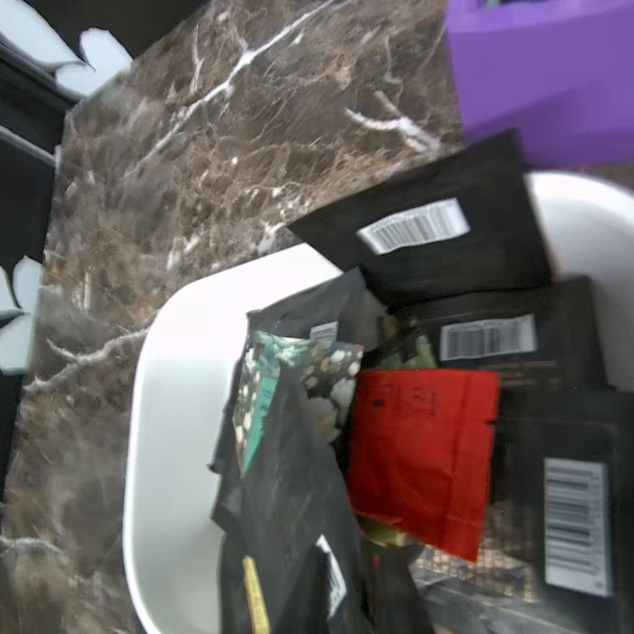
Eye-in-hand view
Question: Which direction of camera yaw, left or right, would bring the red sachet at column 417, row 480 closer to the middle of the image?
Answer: right

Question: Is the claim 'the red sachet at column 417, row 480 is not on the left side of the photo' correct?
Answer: yes

